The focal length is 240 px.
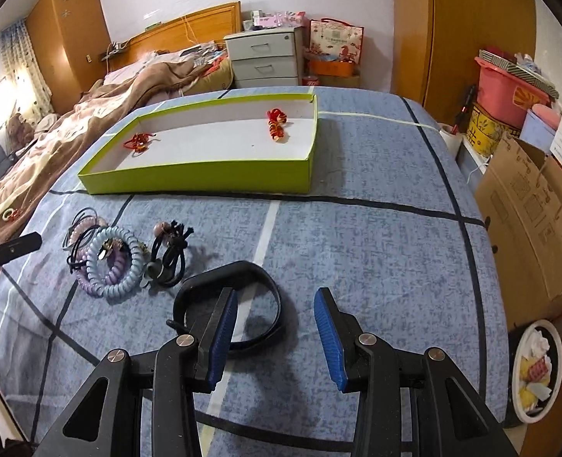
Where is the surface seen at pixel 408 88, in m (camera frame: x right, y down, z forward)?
(0.656, -0.720, 0.937)

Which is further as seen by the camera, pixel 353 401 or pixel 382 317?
pixel 382 317

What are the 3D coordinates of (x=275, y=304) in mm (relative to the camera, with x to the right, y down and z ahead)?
(-3, 44, 134)

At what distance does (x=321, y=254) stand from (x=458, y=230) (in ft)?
0.379

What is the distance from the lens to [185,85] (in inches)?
36.00

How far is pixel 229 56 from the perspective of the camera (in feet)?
3.561

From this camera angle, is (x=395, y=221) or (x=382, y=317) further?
(x=395, y=221)

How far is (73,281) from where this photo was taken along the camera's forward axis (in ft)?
0.490

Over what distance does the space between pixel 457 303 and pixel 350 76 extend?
5.204 ft

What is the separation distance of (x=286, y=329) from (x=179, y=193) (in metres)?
0.154

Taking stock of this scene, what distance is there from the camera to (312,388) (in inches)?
3.95

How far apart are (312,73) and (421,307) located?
5.189 ft

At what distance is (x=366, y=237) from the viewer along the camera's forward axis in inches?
6.13

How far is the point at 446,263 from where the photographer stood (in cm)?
13.5

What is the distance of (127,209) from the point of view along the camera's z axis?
0.661 feet

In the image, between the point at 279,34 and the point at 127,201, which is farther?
the point at 279,34

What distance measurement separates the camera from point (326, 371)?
0.105 m

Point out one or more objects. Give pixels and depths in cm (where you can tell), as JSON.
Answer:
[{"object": "shallow lime-green tray", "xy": [198, 174], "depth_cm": 18.5}, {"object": "black wristband", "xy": [236, 284]}]
